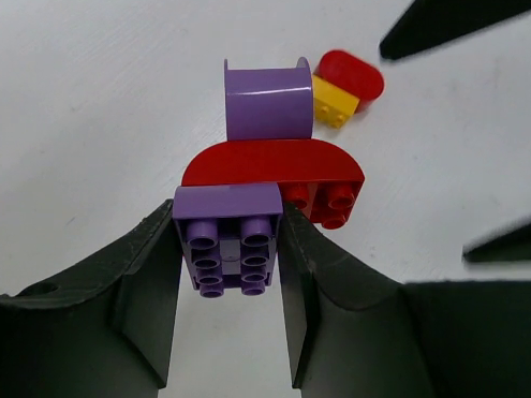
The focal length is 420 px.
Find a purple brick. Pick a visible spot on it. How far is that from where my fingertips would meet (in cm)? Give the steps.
Where the fingertips would meet: at (229, 209), depth ≈ 14.9 cm
Purple brick: at (269, 101), depth ≈ 15.1 cm
Ahead = object depth - fingertip depth = 15.1 - 14.9 = 0.2 cm
Right of the fingertips ≈ 1.5 cm
Down from the fingertips ≈ -3.9 cm
Distance = √(ahead² + right² + down²) = √(0.2² + 1.5² + (-3.9)²) = 4.2 cm
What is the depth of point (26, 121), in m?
0.359
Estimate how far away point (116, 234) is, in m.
0.346
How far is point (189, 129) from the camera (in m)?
0.377
